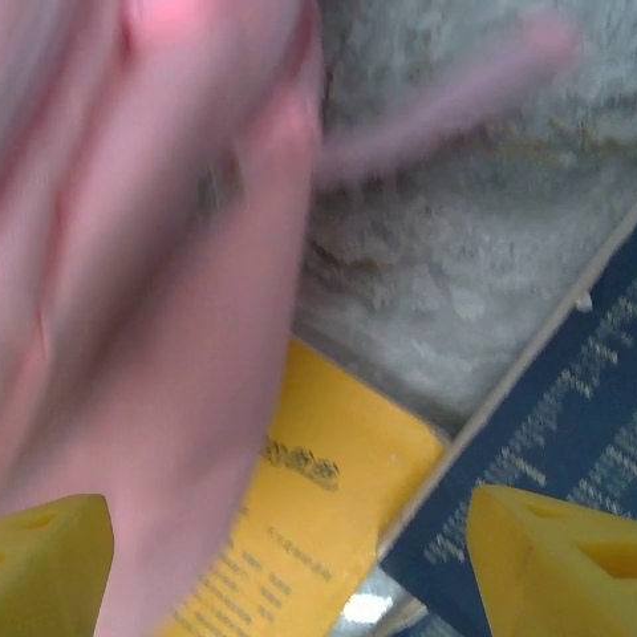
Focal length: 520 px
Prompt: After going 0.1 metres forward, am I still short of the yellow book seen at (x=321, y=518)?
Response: Nope

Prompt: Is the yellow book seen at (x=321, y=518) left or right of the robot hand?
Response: Right

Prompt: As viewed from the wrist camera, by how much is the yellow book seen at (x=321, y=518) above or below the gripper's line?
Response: Down by 0.090 metres

